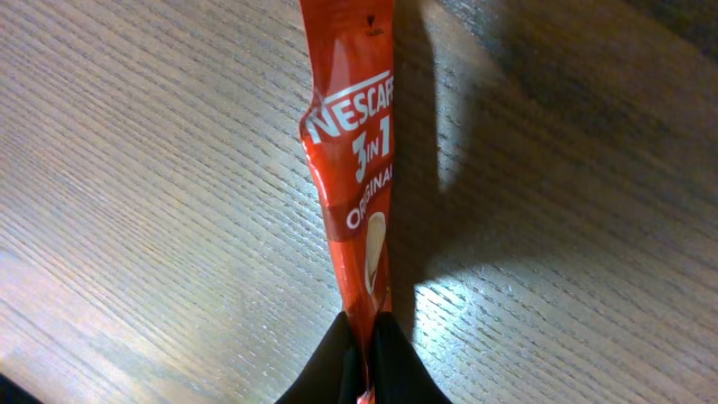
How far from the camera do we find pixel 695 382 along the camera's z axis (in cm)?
8.3

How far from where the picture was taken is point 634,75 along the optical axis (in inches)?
2.44

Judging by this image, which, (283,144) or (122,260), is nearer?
(283,144)

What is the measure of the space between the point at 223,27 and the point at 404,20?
4.4 cm

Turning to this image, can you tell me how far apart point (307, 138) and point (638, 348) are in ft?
0.294

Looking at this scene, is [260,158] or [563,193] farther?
[260,158]

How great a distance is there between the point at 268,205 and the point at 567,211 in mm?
77

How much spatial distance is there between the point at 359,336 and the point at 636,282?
0.201ft

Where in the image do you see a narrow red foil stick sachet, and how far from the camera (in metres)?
(353, 168), 0.071 metres

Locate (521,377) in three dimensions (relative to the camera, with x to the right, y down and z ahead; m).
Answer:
(0.045, 0.049, 0.102)

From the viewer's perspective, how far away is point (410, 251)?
9.6 cm

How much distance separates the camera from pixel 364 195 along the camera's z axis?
0.075 meters

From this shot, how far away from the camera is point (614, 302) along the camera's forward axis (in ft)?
0.267

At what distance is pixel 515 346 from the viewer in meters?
0.097

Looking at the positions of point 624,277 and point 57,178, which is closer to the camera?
point 624,277

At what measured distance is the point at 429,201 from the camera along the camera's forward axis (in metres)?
0.087

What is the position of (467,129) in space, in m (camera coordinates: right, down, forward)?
(0.022, -0.015, 0.076)

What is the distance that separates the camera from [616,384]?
9.1cm
